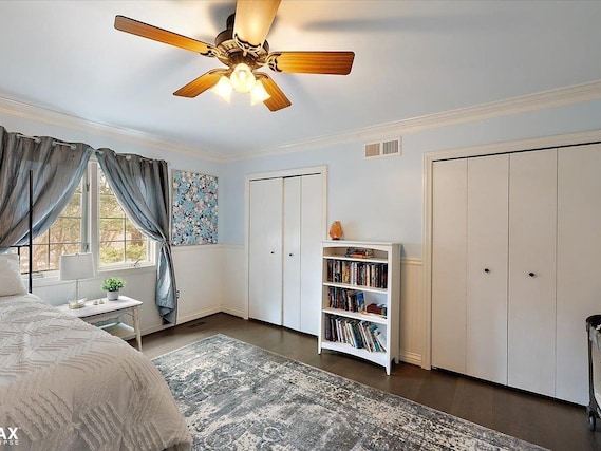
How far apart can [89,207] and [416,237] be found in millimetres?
3362

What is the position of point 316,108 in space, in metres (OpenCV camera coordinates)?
(0.14, -1.04, 2.62)

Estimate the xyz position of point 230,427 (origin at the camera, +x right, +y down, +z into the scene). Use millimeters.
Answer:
(-460, 1321, 1899)

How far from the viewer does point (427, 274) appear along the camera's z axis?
2.85 metres

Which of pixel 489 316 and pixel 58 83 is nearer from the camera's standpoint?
pixel 58 83

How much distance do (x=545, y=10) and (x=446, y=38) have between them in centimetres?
42

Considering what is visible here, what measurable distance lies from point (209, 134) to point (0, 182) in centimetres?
188

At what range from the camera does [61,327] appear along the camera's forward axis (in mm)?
1439

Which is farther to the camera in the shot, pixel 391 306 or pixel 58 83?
pixel 391 306

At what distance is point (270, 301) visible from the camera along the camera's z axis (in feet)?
12.9

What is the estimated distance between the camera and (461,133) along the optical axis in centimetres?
274

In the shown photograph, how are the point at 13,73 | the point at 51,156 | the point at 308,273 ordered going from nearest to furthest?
the point at 13,73 < the point at 51,156 < the point at 308,273

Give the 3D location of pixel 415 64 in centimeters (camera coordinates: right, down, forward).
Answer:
(74, -104, 193)

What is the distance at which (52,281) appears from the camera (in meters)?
2.64

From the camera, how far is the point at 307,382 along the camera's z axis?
2475mm

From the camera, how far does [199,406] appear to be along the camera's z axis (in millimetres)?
2089

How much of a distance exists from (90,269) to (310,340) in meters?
2.39

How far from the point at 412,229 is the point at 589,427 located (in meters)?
1.79

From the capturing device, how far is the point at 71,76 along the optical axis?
78.0 inches

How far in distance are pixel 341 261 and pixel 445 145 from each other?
58.9 inches

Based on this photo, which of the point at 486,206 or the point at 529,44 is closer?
the point at 529,44

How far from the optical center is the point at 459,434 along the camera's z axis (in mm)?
1936

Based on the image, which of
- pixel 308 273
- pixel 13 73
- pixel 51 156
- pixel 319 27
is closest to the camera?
pixel 319 27
